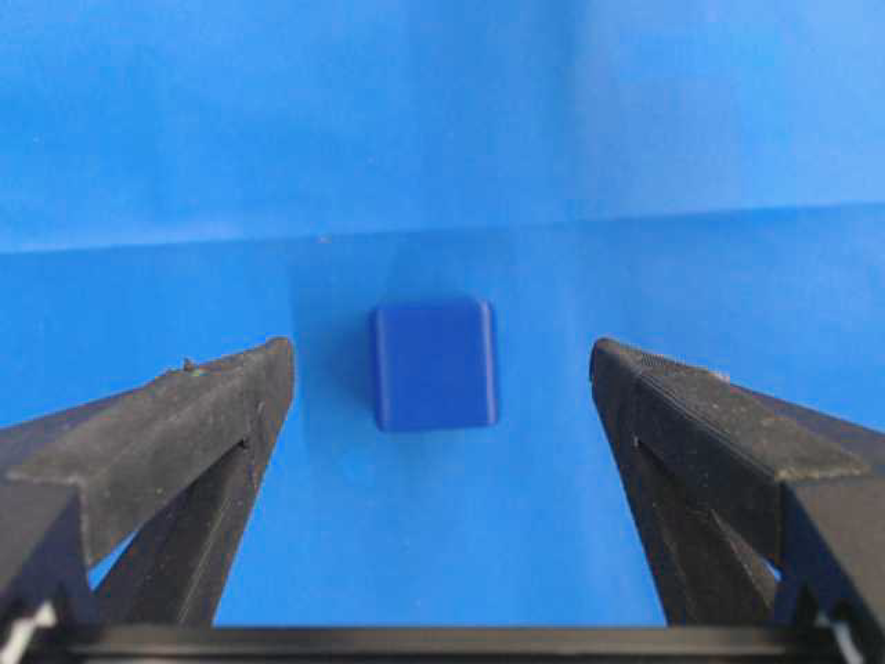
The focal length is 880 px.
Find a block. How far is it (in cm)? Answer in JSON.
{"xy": [432, 363], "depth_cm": 28.0}
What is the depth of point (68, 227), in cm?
31.4
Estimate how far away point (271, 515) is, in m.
0.32
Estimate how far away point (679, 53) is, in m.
0.32
